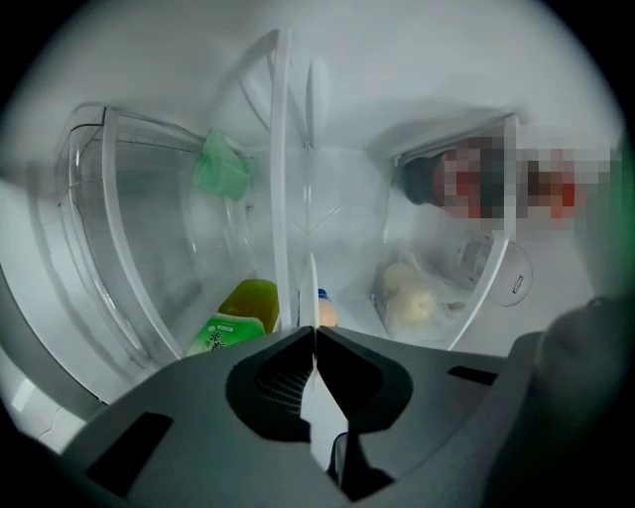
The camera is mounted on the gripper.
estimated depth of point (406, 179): 26.3 cm
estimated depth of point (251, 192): 31.5 cm
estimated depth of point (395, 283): 32.1 cm
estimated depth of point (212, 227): 34.0 cm
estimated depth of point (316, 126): 17.9 cm
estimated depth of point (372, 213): 34.6 cm
